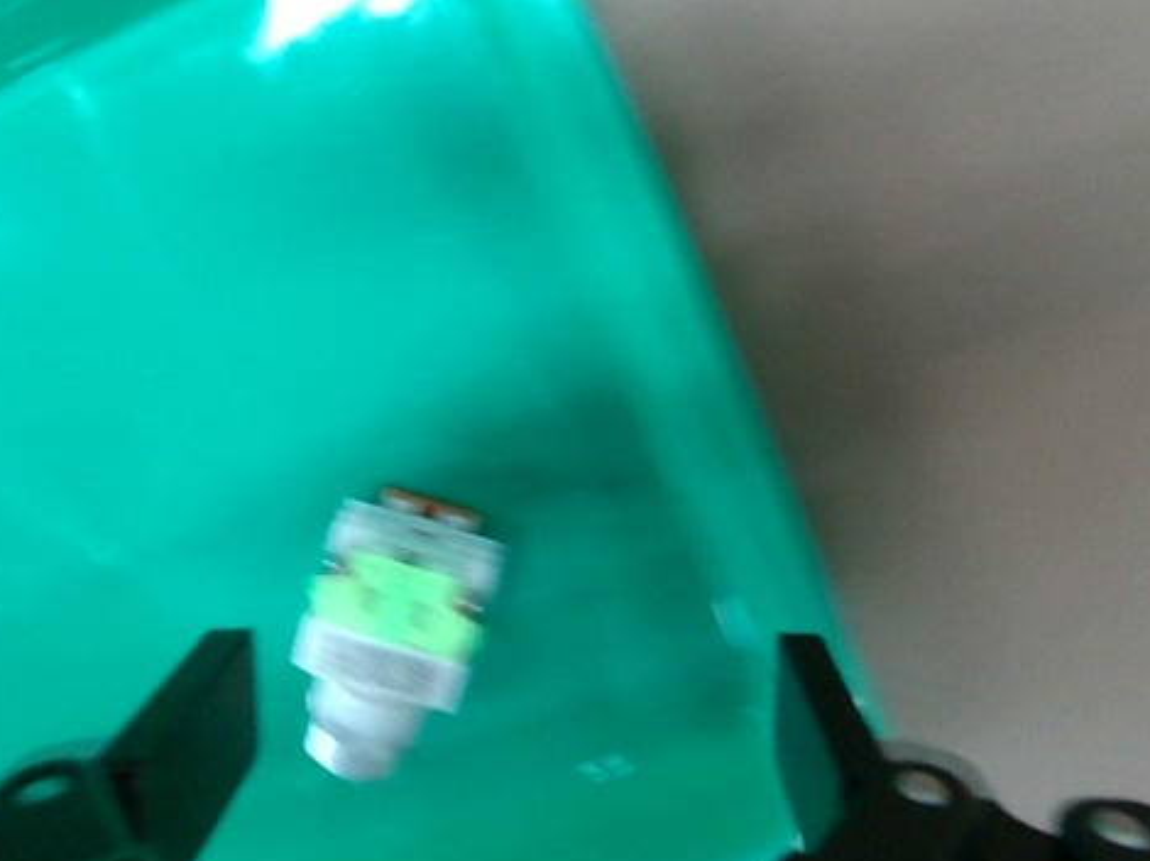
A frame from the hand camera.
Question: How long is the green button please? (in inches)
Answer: 2.7 in

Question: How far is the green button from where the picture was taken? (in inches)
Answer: 8.4 in

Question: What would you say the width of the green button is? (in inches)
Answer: 1.5 in

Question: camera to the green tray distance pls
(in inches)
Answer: 8.9 in

